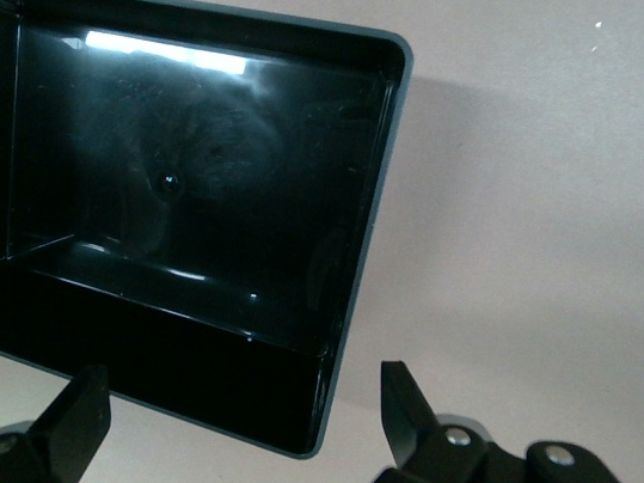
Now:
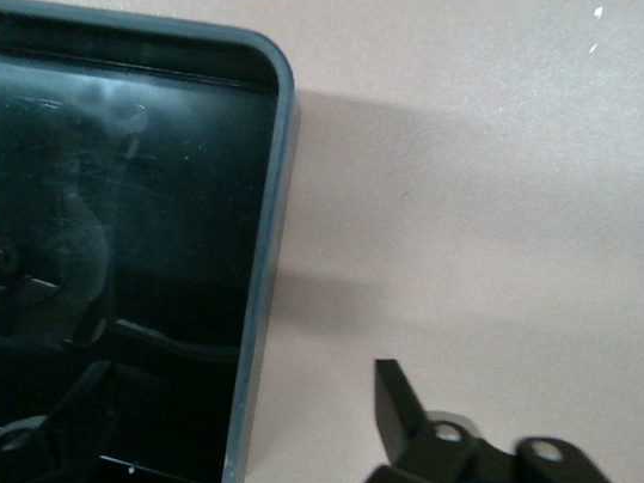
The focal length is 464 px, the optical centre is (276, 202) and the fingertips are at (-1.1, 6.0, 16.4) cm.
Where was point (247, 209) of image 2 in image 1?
[355, 159]
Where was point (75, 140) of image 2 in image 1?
[232, 101]
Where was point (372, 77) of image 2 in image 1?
[440, 65]
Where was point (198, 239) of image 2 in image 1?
[314, 173]
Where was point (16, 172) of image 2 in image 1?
[186, 123]
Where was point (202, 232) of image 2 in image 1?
[317, 168]
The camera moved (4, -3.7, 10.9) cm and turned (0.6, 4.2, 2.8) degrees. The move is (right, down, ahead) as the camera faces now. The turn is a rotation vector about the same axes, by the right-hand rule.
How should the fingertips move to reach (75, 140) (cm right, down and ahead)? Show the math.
Same point in image 1: (232, 101)
Lens distortion: small
Corrected for the turn = (232, 101) rotated by (-0.6, -4.2, -2.8) degrees = (193, 108)
Disparity in x = 193 - 75 = 118 px
Pixels from centre = 193 - 276 = -83 px
Depth = (focal length · move right - pixels from centre · move ahead) / disparity = (464 · 4 - (-83) · 10.9) / 118 = (1856 - (-904.7)) / 118 = 2760.7 / 118 = 23.4 cm
Right of the camera = (x - centre x) · depth / focal length = (75 - 276) · 23.4 / 464 = -10.1 cm
Down from the camera = (y - centre y) · depth / focal length = (140 - 202) · 23.4 / 464 = -3.1 cm
Offset = (right, down, depth) - fingertips = (-10.1, -3.1, 23.4) - (-1.1, 6.0, 16.4) = (-9.0, -9.1, 7.0) cm
Would the fingertips close on that exact spot? no
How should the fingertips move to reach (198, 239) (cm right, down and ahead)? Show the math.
Same point in image 1: (314, 173)
Lens distortion: small
Corrected for the turn = (314, 173) rotated by (-0.6, -4.2, -2.8) degrees = (279, 177)
Disparity in x = 279 - 198 = 81 px
Pixels from centre = 279 - 276 = 3 px
Depth = (focal length · move right - pixels from centre · move ahead) / disparity = (464 · 4 - 3 · 10.9) / 81 = (1856 - 32.7) / 81 = 1823.3 / 81 = 22.5 cm
Right of the camera = (x - centre x) · depth / focal length = (198 - 276) · 22.5 / 464 = -3.8 cm
Down from the camera = (y - centre y) · depth / focal length = (239 - 202) · 22.5 / 464 = 1.8 cm
Offset = (right, down, depth) - fingertips = (-3.8, 1.8, 22.5) - (-1.1, 6.0, 16.4) = (-2.7, -4.2, 6.1) cm
Would the fingertips close on that exact spot? no
